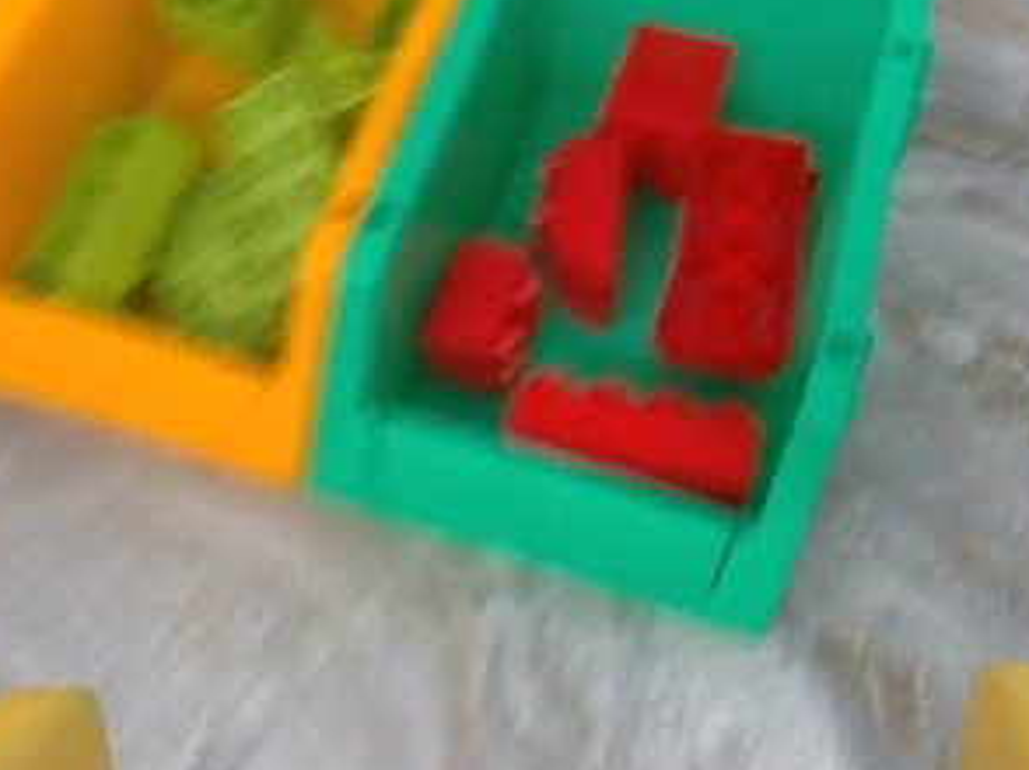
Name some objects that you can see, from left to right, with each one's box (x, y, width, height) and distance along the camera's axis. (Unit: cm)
- lime green toy brick: [21, 116, 182, 192]; 38.4 cm
- lime green toy brick: [150, 122, 186, 235]; 39.9 cm
- lime green toy brick: [214, 63, 122, 101]; 41.4 cm
- lime green toy brick: [287, 10, 101, 126]; 42.6 cm
- red toy brick: [420, 238, 122, 154]; 36.7 cm
- red toy brick: [504, 371, 259, 137]; 34.8 cm
- red toy brick: [536, 133, 98, 193]; 38.7 cm
- red toy brick: [602, 24, 133, 168]; 40.5 cm
- red toy brick: [654, 130, 165, 252]; 37.0 cm

